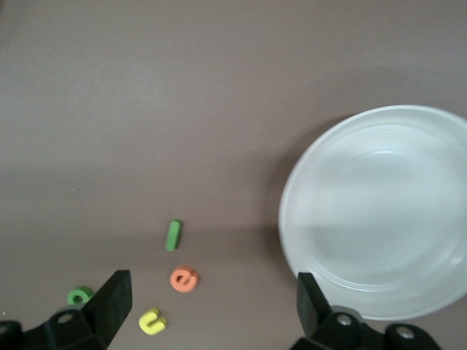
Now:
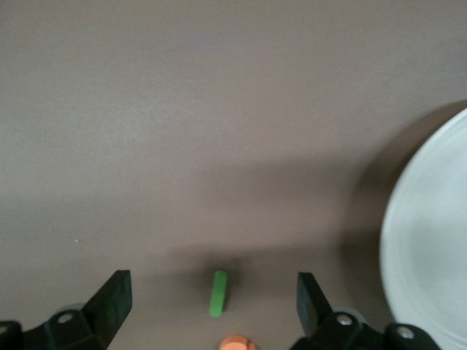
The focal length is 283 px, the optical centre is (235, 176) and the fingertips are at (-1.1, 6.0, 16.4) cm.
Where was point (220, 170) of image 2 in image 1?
[180, 149]
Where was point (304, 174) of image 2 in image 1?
[238, 159]
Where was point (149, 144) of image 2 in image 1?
[130, 124]
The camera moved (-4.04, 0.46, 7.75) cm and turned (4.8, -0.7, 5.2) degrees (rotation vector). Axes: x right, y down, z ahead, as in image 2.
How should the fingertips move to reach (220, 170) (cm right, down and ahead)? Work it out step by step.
Same point in image 1: (180, 149)
Lens distortion: small
Corrected for the turn = (180, 149) rotated by (-4.8, 0.7, -5.2) degrees = (183, 178)
Parallax in x = 183 - 220 = -37 px
Pixels from centre = 183 - 235 = -52 px
Depth = (focal length * move right - pixels from centre * move ahead) / parallax = (283 * (-4.04) - (-52) * 7.75) / (-37) = (-1143.32 - (-403)) / (-37) = -740.32 / (-37) = 20.0 cm
Right of the camera = (x - centre x) * depth / focal length = (220 - 235) * 20.0 / 283 = -1.1 cm
Down from the camera = (y - centre y) * depth / focal length = (170 - 176) * 20.0 / 283 = -0.4 cm
From the fingertips = (right, down, depth) - fingertips = (-1.1, -0.4, 20.0) - (-1.1, 6.0, 16.4) = (0.0, -6.4, 3.6) cm
Between the fingers? no
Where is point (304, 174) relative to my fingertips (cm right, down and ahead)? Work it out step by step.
Same point in image 1: (238, 159)
Lens distortion: small
Corrected for the turn = (238, 159) rotated by (-4.8, 0.7, -5.2) degrees = (241, 182)
Parallax in x = 241 - 304 = -63 px
Pixels from centre = 241 - 235 = 6 px
Depth = (focal length * move right - pixels from centre * move ahead) / parallax = (283 * (-4.04) - 6 * 7.75) / (-63) = (-1143.32 - 46.5) / (-63) = -1189.82 / (-63) = 18.9 cm
Right of the camera = (x - centre x) * depth / focal length = (304 - 235) * 18.9 / 283 = 4.6 cm
Down from the camera = (y - centre y) * depth / focal length = (174 - 176) * 18.9 / 283 = -0.1 cm
From the fingertips = (right, down, depth) - fingertips = (4.6, -0.1, 18.9) - (-1.1, 6.0, 16.4) = (5.7, -6.1, 2.5) cm
Between the fingers? no
